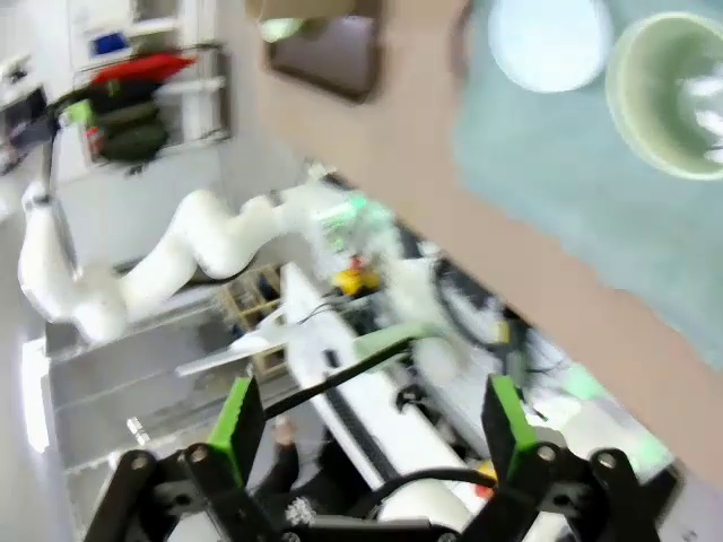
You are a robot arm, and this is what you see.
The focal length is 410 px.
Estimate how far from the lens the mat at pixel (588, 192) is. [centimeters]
The mat at pixel (588, 192) sits about 35.1 cm away.
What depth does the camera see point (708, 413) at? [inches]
I'd say 11.8 in.
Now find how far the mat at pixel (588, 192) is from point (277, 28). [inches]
Just about 24.0 in.
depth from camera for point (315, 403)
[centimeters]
Close to 155.9 cm.
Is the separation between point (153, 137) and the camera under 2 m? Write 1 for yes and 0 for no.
0
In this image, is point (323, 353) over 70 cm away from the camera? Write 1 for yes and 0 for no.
1
